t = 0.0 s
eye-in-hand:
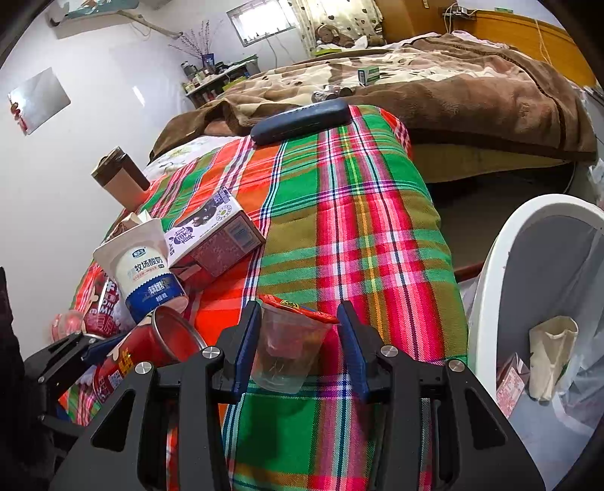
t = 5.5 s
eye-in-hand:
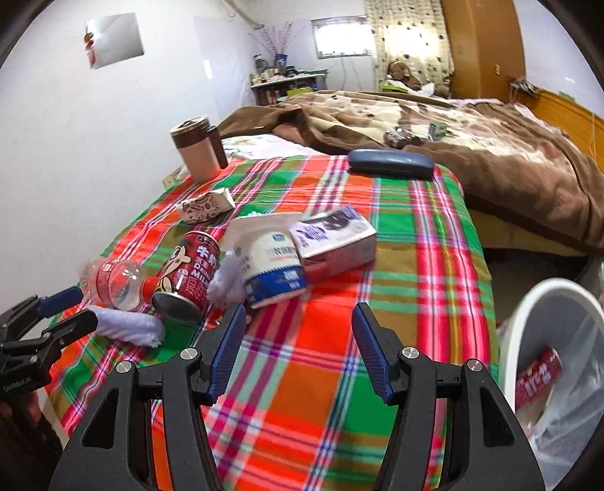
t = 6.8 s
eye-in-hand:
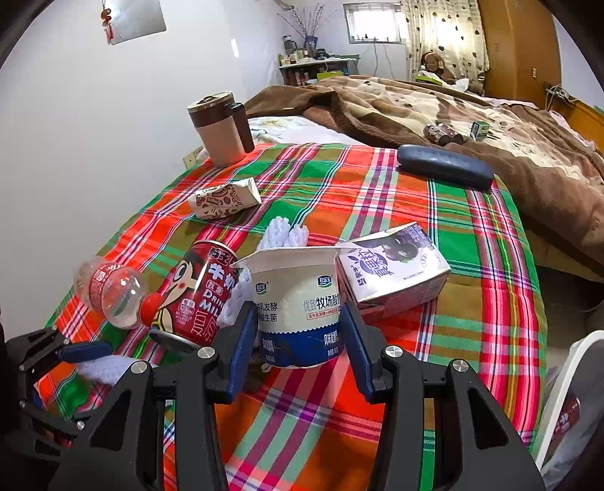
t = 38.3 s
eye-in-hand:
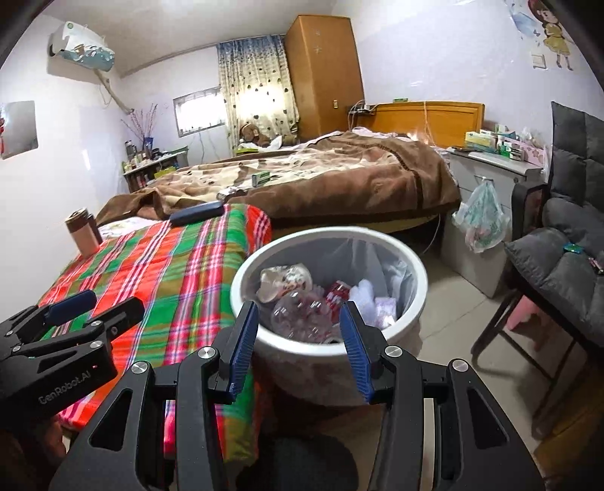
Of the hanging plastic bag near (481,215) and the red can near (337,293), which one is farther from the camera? hanging plastic bag
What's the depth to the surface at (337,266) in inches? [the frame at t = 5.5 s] 8.0
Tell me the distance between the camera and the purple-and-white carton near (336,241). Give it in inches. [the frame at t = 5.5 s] 7.6
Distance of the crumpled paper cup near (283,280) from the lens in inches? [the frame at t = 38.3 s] 12.6
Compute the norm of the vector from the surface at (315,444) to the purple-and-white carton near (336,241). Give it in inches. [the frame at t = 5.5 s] 6.2
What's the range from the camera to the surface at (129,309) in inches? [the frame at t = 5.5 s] 8.2
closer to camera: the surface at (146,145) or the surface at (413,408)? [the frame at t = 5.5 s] surface at (413,408)
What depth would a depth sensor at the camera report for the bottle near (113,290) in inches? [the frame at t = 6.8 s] 6.1
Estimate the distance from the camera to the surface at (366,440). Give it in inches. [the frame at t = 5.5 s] 4.2
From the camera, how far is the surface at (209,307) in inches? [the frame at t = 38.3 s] 10.1
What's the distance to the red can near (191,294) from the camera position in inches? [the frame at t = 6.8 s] 5.6
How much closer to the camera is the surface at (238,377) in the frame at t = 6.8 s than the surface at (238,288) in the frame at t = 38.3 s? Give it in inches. 7.9
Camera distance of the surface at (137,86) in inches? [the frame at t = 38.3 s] 72.6
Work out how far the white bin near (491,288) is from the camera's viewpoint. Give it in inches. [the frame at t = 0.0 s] 3.5
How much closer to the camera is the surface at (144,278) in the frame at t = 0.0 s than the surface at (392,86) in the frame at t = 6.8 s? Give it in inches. 36.4
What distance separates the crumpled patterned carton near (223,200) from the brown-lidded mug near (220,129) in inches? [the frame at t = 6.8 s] 7.2
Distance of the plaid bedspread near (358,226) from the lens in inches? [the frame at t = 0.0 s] 6.0
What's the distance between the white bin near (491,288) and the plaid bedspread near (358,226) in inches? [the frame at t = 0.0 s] 3.7
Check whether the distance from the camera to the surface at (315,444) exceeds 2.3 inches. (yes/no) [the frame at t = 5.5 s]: yes
